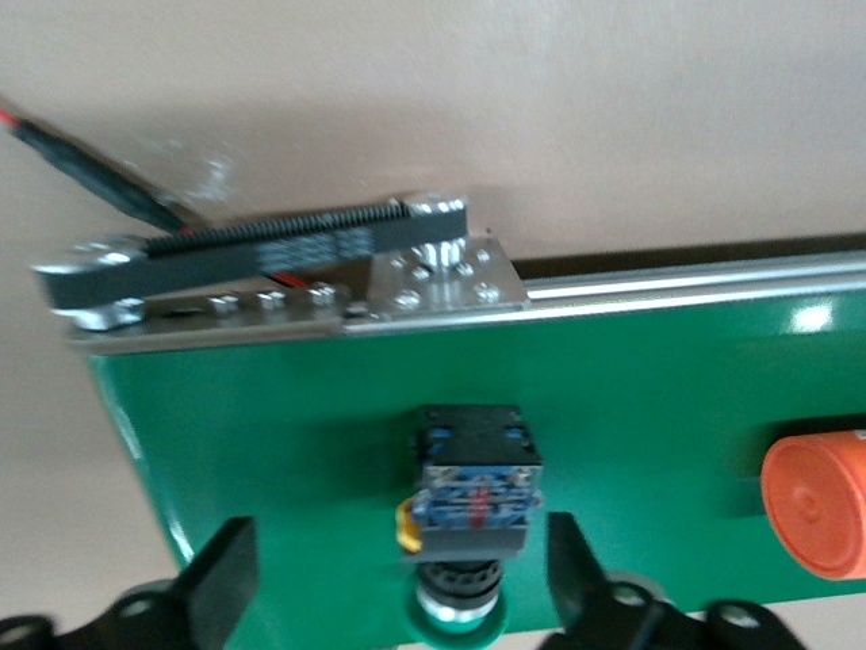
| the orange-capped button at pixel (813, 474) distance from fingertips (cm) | 13.5 |
